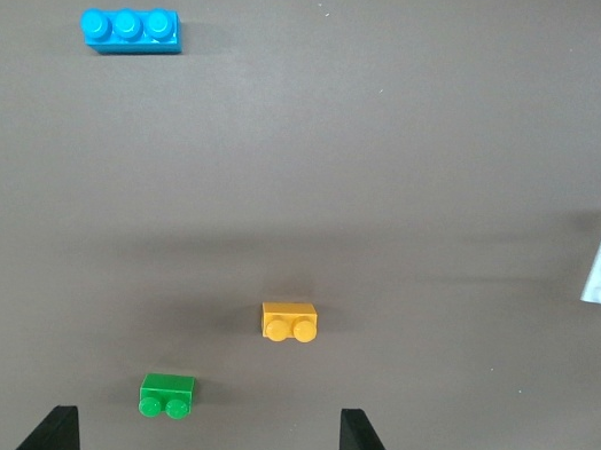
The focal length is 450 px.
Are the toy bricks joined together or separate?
Separate
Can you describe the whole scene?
Three toy building bricks, one blue, one yellow-orange and one green, lie spread out on a plain grey surface. Two dark gripper tips show at the bottom edge, and part of a pale object pokes in at the right edge.
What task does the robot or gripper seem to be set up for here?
It seems to be set up for picking up or sorting toy building bricks.
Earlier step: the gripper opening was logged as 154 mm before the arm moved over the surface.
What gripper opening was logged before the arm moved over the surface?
154 mm
Looking at this frame, how far are the fingertips from the green brick at (169,395)? Reply in plain English.
From the fingertips, the distance to the green brick at (169,395) comes to 40.1 cm.
